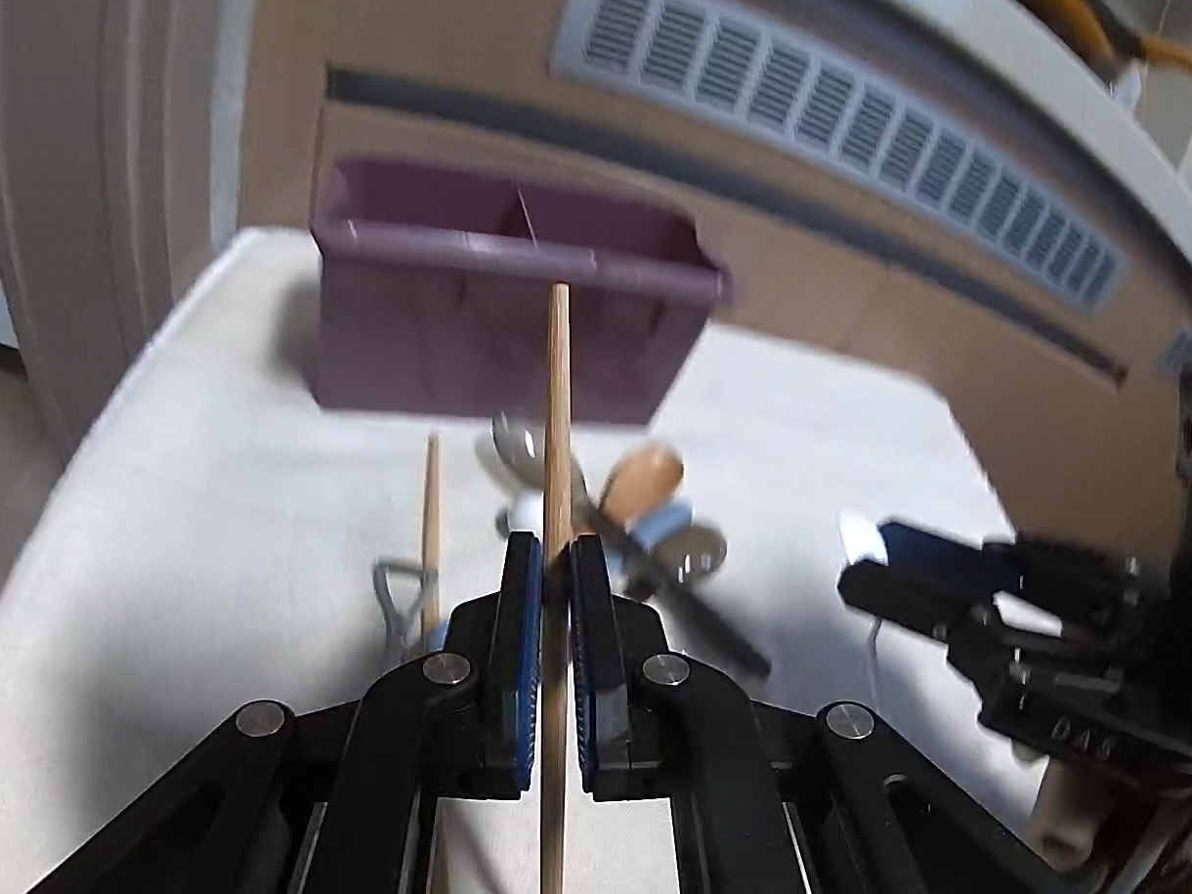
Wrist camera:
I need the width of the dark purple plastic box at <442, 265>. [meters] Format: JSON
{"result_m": 0.122}
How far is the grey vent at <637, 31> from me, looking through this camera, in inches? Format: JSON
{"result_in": 12.8}
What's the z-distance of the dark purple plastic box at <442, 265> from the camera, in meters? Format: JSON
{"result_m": 0.235}
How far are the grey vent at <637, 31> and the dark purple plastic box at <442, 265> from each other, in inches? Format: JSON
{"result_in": 8.6}
